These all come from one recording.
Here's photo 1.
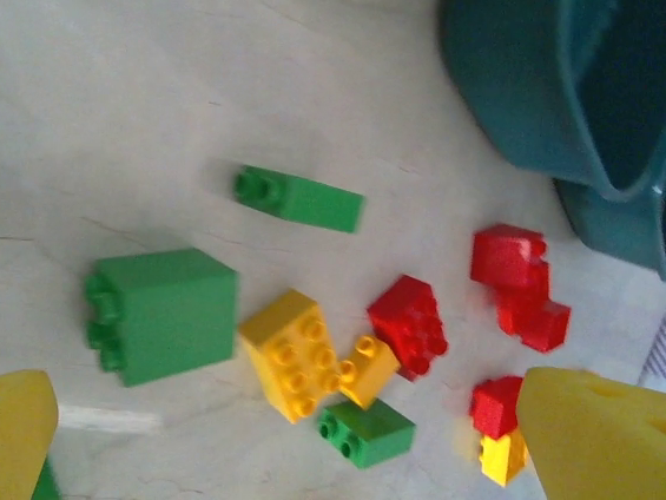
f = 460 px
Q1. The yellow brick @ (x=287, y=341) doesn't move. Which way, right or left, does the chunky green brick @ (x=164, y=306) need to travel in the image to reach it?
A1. Right.

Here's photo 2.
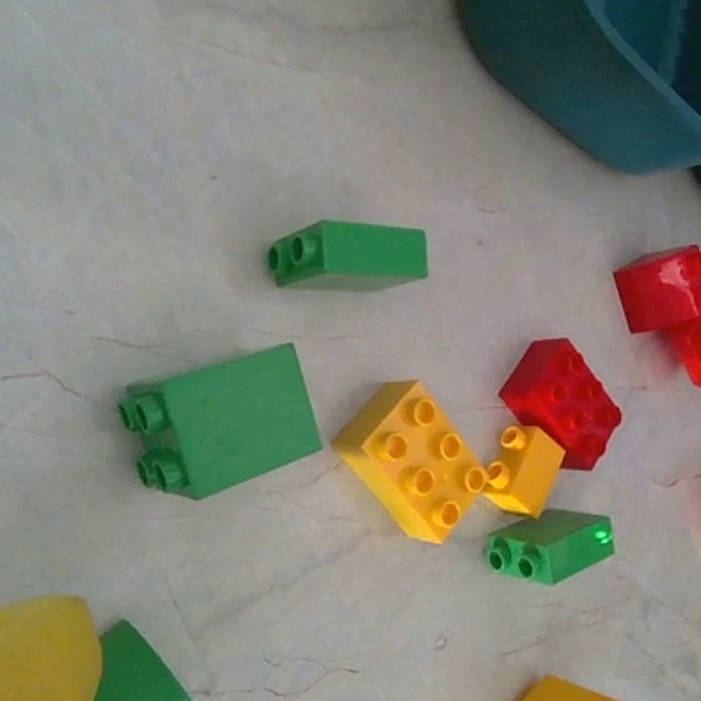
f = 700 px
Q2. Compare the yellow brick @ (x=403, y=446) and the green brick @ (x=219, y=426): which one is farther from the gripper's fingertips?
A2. The yellow brick.

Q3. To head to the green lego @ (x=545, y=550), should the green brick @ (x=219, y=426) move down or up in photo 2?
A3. Down.

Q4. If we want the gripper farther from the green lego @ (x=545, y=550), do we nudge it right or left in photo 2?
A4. Left.

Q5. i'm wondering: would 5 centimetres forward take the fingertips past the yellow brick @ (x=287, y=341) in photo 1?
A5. No.

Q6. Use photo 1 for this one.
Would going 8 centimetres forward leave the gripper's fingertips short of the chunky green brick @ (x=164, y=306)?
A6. No.

